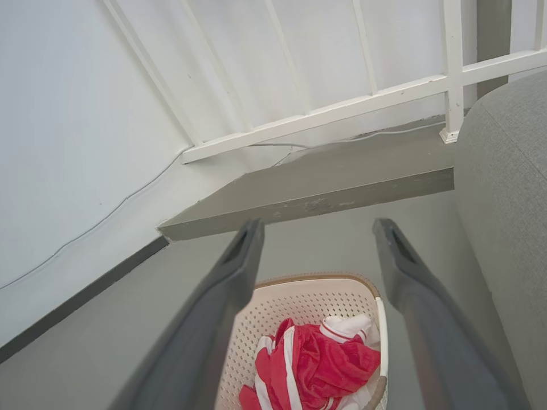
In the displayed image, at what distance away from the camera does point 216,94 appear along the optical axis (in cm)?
91.3

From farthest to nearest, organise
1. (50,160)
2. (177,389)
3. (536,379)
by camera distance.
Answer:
(50,160), (536,379), (177,389)

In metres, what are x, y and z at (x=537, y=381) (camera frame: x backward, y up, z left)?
(-0.228, -0.170, -0.250)

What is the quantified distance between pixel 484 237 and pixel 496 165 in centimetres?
10.0

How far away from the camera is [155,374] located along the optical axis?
56 millimetres

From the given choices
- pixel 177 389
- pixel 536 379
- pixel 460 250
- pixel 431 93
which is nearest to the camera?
pixel 177 389

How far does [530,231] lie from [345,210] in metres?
0.532

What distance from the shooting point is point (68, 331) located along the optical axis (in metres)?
0.879

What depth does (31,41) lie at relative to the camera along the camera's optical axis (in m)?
0.684

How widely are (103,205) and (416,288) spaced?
975mm

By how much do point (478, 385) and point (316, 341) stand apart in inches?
17.12

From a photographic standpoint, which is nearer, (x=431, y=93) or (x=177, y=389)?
(x=177, y=389)

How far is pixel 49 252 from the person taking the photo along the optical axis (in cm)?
86.7

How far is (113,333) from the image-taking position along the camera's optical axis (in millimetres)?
782

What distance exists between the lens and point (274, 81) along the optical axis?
0.927m

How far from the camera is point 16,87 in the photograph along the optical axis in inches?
27.67

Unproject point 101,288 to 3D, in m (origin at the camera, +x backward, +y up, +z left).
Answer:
(-0.970, -0.272, 0.551)

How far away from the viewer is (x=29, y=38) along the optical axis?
0.679 metres

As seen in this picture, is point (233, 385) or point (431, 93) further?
point (431, 93)

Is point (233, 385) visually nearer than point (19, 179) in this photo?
Yes

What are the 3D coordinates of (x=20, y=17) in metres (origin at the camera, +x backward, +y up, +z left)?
(-0.656, 0.421, 0.568)

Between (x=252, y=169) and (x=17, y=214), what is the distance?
676 millimetres

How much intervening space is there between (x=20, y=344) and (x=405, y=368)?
1119 millimetres
